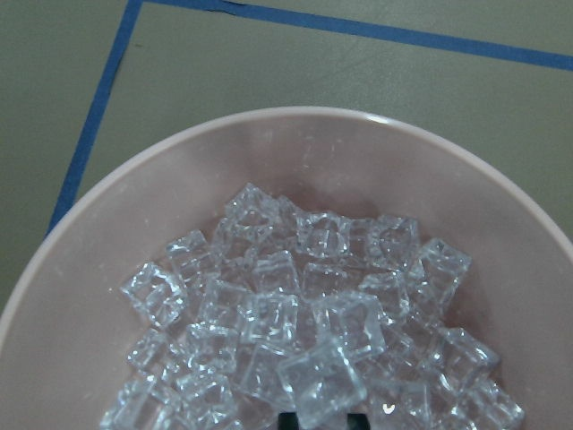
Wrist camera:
The distance between the lens and the spot at pixel (x=164, y=357) is 18.6 centimeters.
Judging by eye, the spot at pixel (x=510, y=29) is 26.3 centimeters from the camera.
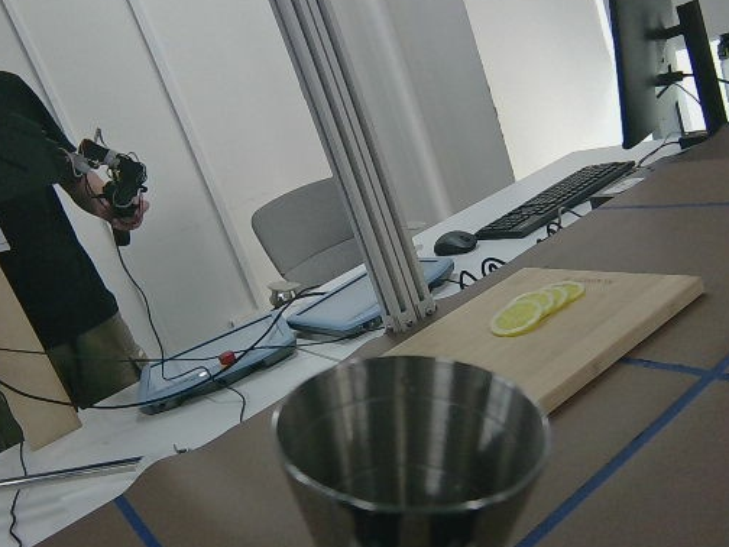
The distance between the lens and the spot at pixel (x=48, y=521) is 88.8 centimeters.
Judging by eye, the spot at pixel (x=486, y=398) is 20.0 centimeters from the camera.
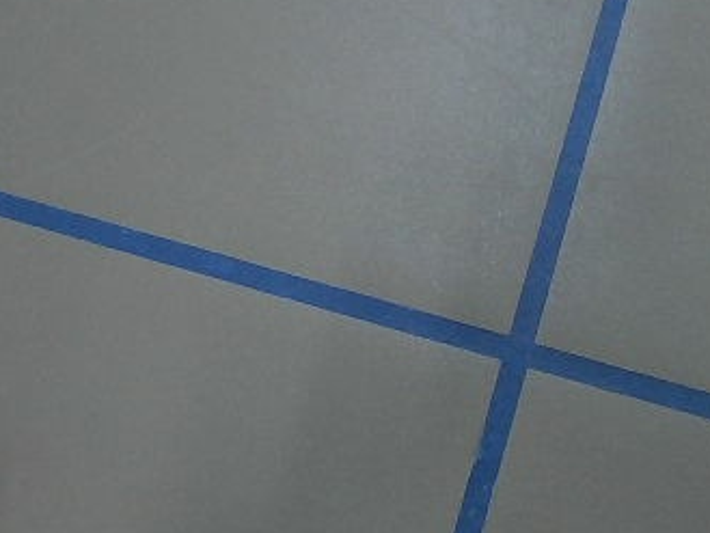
The distance between the lens and the spot at pixel (x=182, y=108) is 42.0 centimeters.
Judging by eye, the spot at pixel (x=288, y=281) is 39.2 centimeters from the camera.
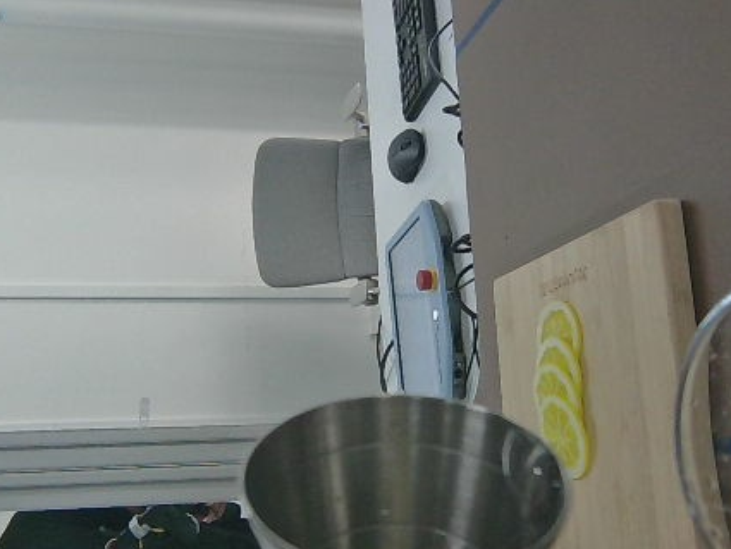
The distance between the lens and the spot at pixel (x=694, y=228) is 46.3 centimeters.
Judging by eye, the spot at pixel (x=391, y=49) is 137.3 centimeters from the camera.
